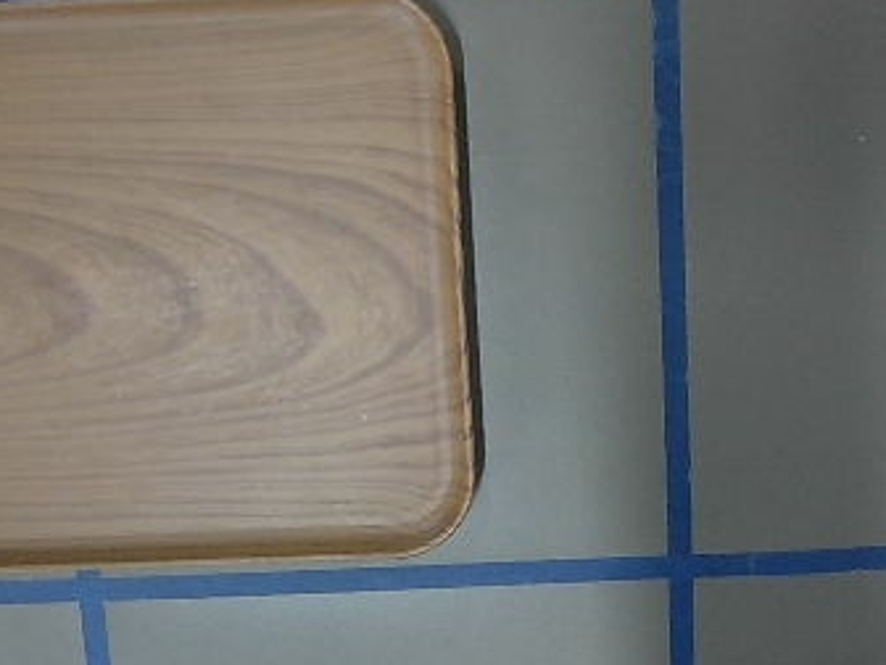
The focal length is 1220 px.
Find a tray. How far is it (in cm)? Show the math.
Location: (67, 278)
Edges: (49, 3), (75, 562)
Apparent span = sqrt((75 - 49)**2 + (562 - 3)**2) = 560 px
Actual span ~ 22.4 cm
Depth = focal length * actual span / apparent span = 1220 * 22.4 / 560 = 48.8 cm
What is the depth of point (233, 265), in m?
0.480
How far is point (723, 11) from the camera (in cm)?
46.2
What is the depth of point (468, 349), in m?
0.480
